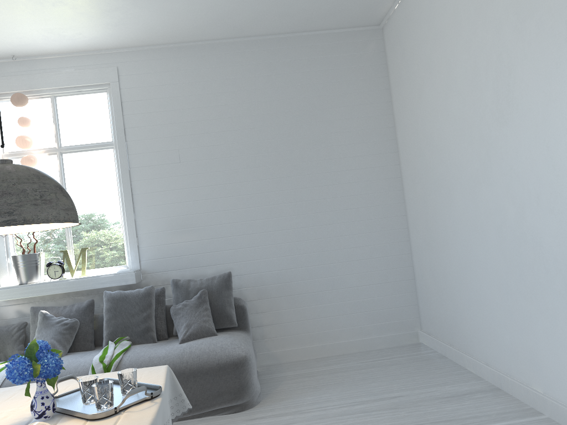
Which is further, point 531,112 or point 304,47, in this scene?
point 304,47

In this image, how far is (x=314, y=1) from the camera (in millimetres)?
4889

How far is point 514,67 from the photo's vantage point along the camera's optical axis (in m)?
3.21

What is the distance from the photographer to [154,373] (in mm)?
2818

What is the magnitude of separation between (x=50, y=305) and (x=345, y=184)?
3.51 m

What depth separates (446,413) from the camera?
3.52 m

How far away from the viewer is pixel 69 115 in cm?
547

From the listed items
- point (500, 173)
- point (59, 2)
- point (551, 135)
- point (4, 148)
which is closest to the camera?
point (551, 135)

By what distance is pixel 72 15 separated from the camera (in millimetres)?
4571

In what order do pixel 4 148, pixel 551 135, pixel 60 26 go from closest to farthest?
pixel 551 135 < pixel 60 26 < pixel 4 148

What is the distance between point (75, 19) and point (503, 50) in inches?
149

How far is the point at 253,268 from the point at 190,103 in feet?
6.48

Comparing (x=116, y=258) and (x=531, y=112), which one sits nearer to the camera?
(x=531, y=112)

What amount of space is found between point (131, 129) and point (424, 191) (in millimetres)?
3238

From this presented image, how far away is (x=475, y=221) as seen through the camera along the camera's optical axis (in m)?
3.99

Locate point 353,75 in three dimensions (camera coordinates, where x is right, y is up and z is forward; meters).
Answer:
(0.81, 1.69, 5.67)

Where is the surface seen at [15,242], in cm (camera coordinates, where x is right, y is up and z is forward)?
(-293, -23, 537)

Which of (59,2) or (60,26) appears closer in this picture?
(59,2)

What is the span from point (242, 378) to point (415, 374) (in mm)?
1589

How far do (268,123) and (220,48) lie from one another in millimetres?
1013

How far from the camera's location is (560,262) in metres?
2.98

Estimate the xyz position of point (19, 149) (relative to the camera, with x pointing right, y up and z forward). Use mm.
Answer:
(-2915, 797, 5413)

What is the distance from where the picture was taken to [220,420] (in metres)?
3.91
